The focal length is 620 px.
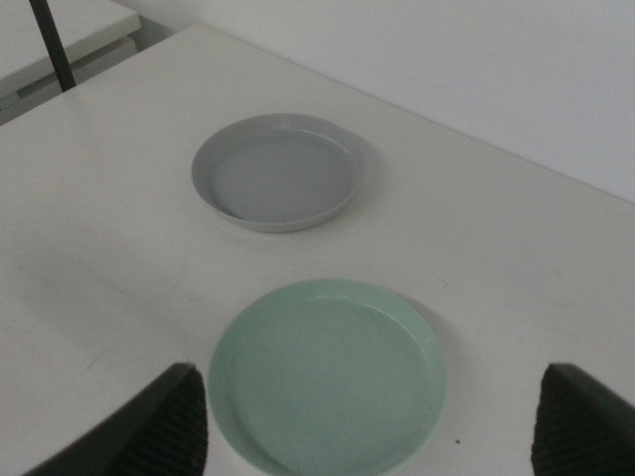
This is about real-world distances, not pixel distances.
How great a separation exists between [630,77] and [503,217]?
0.574 feet

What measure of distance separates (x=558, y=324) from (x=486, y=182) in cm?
18.7

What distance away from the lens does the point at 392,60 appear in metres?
0.75

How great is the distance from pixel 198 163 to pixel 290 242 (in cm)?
13.6

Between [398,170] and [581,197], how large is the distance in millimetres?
195

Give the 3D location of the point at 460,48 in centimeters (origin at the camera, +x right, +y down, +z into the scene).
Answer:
(15.7, -20.8, 68.4)

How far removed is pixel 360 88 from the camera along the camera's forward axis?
0.81 metres

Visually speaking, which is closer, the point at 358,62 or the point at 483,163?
the point at 483,163

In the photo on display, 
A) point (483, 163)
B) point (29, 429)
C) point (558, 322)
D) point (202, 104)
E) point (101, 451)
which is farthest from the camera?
point (202, 104)

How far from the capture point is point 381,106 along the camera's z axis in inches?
30.28

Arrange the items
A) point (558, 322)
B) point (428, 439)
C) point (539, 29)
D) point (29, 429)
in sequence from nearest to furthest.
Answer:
1. point (428, 439)
2. point (29, 429)
3. point (558, 322)
4. point (539, 29)

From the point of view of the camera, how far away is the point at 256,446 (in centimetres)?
47.7

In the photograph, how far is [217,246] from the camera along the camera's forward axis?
2.032 feet

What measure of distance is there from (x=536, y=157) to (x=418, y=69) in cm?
17.1

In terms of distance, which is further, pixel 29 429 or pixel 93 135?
pixel 93 135

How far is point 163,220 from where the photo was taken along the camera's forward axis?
25.37 inches

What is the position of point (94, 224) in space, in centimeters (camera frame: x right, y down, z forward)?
(-22.8, -1.4, 65.0)

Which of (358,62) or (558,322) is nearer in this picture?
(558,322)

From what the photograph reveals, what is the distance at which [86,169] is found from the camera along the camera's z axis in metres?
0.71

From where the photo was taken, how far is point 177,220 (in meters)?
0.64

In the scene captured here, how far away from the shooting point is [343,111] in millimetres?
766

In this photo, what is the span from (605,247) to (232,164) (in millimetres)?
394

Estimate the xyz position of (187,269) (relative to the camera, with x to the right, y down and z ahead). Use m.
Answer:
(-0.124, 0.030, 0.603)
